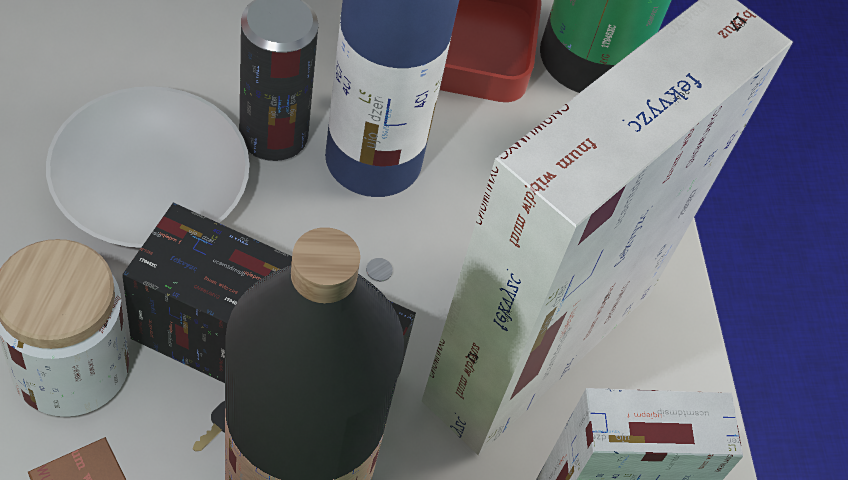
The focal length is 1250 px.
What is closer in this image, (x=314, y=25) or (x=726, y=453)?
(x=726, y=453)

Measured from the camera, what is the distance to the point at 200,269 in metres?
0.80

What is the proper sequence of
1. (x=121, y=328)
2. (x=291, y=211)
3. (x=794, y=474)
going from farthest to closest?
(x=794, y=474) → (x=291, y=211) → (x=121, y=328)

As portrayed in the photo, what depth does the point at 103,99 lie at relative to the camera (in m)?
0.93

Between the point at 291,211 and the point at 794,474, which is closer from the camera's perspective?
the point at 291,211

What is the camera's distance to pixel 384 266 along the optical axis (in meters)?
0.92

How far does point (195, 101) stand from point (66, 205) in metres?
0.13

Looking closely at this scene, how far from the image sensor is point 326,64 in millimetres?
1016

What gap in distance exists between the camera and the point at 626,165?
63.7cm

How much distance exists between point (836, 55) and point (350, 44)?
4.725 ft

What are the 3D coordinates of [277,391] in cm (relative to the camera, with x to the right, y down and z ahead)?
(-6.9, 7.1, 58.7)

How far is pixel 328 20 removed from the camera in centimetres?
104.2

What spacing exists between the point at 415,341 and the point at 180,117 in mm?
250

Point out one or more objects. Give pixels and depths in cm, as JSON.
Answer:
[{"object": "box", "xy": [594, 213], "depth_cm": 62.2}, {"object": "bowl", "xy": [145, 162], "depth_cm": 93.6}]

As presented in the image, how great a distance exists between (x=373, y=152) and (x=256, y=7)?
0.13 metres

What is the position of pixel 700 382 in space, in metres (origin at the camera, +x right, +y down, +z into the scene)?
(0.199, 0.103, 0.902)

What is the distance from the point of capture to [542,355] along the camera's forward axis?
0.78 meters

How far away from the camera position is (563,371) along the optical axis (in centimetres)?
87.6
